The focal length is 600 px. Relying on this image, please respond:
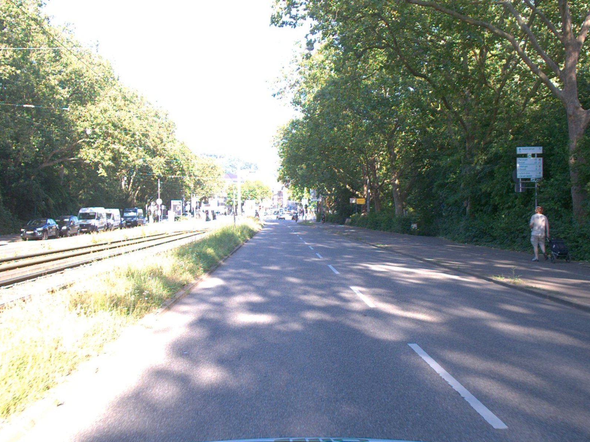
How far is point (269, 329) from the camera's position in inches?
315

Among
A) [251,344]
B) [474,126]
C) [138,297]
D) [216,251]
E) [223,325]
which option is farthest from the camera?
[474,126]

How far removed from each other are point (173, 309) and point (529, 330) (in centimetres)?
539

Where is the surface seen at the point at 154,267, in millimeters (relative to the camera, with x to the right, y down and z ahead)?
(-2969, 929, 12560)

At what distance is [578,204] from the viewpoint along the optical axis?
20079mm

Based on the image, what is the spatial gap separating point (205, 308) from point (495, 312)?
4743mm

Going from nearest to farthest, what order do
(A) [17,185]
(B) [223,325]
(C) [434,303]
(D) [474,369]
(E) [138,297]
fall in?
(D) [474,369]
(B) [223,325]
(E) [138,297]
(C) [434,303]
(A) [17,185]

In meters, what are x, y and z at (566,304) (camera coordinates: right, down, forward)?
(4.83, 1.42, 10.66)

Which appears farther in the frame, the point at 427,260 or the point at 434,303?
the point at 427,260

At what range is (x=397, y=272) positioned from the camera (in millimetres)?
16262

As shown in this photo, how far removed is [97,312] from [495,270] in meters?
11.2

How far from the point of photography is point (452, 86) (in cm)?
2829

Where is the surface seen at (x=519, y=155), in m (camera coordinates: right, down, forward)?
(8.81, -2.43, 23.40)

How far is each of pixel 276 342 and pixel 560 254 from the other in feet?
44.4

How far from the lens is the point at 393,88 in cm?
4181

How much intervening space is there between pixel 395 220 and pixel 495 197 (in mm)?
22716

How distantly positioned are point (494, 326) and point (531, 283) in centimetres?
504

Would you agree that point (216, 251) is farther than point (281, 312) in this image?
Yes

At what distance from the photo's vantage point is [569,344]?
7247 mm

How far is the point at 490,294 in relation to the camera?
12056mm

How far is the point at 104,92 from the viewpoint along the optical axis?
58.5 m

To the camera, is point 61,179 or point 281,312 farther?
point 61,179

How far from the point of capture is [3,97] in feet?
138
